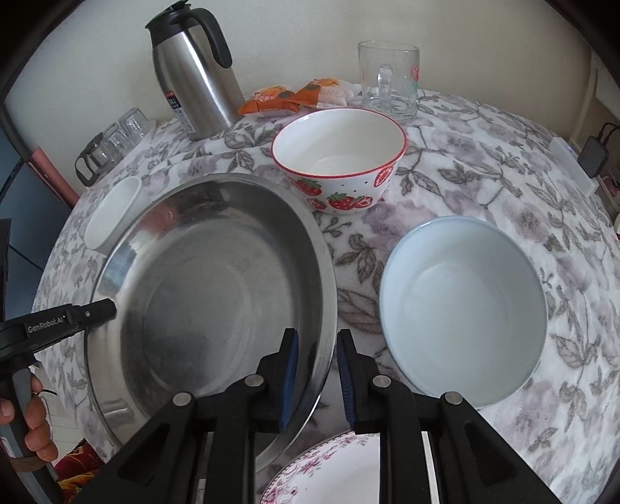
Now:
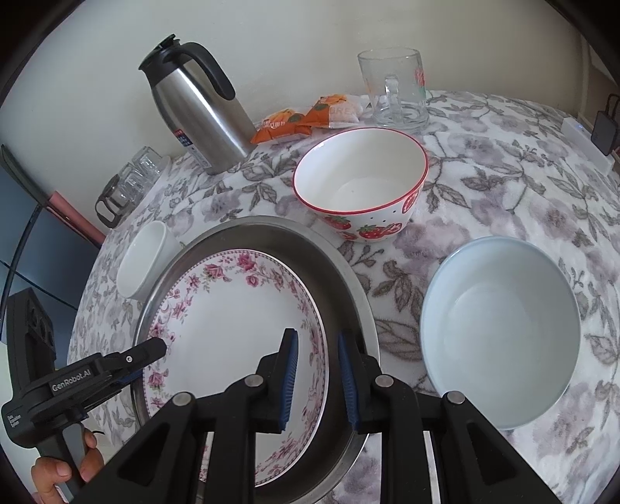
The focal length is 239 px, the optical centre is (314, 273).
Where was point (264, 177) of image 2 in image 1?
[244, 146]
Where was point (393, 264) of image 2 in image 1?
[359, 237]
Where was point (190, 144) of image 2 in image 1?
[178, 107]
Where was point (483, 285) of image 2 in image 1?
[448, 264]
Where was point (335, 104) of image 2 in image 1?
[327, 86]
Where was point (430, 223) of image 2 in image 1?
[401, 205]
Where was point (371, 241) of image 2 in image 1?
[340, 213]
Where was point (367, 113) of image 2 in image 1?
[357, 100]
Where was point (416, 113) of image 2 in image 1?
[405, 106]
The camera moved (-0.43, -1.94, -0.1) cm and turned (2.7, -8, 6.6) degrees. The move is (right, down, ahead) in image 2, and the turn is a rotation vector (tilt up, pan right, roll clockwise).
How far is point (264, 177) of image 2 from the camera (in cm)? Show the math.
Match in image 1: (244, 146)
Lens distortion: too large to triangulate
Depth ≈ 30.5 cm
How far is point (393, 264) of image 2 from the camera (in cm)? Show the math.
Match in image 1: (359, 237)
Lens distortion: small
With the camera's turn undone = (359, 237) rotated by (-2.7, 8, -6.6) degrees = (390, 240)
Shift in y = 240 - 264 = -24 px
Pixels from centre = 240 - 273 = -33 px
Depth = (focal length * move down - pixels from centre * move ahead) / shift = (239 * (-1.94) - (-33) * (-0.1)) / (-24) = (-463.66 - 3.3) / (-24) = -466.96 / (-24) = 19.5 cm
